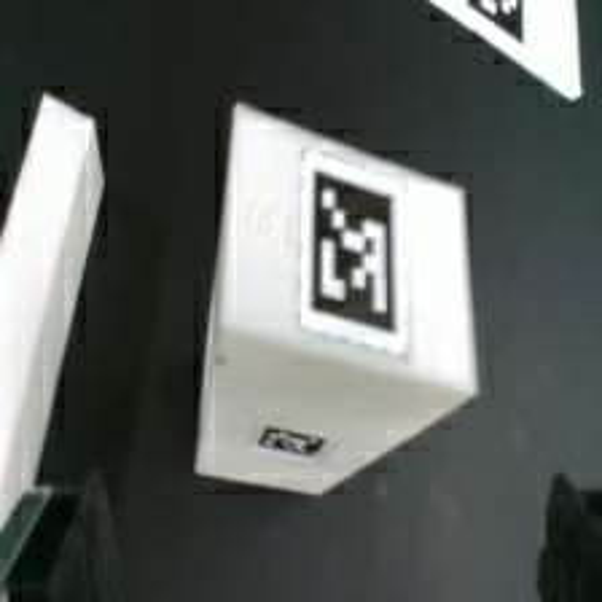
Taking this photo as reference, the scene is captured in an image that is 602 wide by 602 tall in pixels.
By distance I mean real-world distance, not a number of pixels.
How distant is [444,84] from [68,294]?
0.23 meters

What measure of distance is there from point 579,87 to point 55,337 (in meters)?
0.35

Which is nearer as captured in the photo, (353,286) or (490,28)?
(353,286)

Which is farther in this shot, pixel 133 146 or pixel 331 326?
pixel 133 146

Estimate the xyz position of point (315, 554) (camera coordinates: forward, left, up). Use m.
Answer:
(0.196, -0.005, -0.067)

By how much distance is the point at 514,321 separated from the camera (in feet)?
0.84

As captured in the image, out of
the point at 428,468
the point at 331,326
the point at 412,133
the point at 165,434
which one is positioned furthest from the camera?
the point at 412,133

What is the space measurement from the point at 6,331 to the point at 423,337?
146 millimetres

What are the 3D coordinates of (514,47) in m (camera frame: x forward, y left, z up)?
(0.308, -0.151, 0.101)

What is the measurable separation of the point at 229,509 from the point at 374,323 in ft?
0.39

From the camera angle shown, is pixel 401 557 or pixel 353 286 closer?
pixel 353 286

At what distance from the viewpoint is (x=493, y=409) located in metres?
0.24

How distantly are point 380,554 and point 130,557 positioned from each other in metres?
0.11

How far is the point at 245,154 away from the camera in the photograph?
0.306 feet

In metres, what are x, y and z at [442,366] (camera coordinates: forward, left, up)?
(0.094, -0.030, -0.009)

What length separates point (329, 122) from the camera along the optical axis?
24.9cm

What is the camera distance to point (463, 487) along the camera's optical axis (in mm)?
223

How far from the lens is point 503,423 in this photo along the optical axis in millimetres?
238

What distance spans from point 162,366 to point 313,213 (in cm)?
12.3

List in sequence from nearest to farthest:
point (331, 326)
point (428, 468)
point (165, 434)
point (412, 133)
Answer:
point (331, 326) < point (165, 434) < point (428, 468) < point (412, 133)

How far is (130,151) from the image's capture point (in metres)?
0.21

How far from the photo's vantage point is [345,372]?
9.4cm

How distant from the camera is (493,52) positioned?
0.985ft
